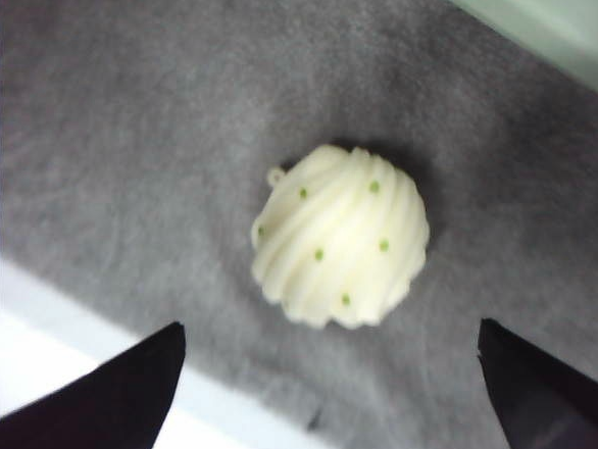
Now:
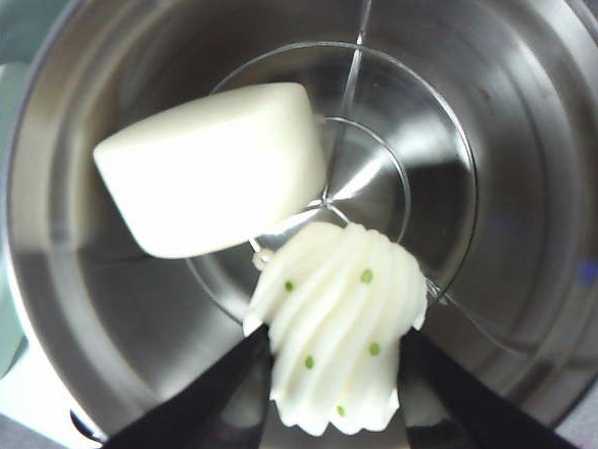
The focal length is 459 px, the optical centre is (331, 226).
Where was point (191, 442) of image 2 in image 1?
on the gripper
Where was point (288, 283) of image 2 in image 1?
moved
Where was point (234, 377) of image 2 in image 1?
on the gripper
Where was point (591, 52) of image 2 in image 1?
out of view
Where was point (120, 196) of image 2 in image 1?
out of view
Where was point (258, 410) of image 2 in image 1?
on the gripper
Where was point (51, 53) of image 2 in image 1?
out of view
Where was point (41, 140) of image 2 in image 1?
out of view
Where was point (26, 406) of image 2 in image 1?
out of view
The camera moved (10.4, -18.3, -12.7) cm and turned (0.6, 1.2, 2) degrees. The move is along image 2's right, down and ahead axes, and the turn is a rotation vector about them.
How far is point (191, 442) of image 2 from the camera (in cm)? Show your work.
In image 1: it moves with the camera, so can't triangulate
Depth ≈ 7.1 cm
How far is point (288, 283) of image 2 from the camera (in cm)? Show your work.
In image 1: it moved, so can't triangulate
Depth ≈ 11.0 cm
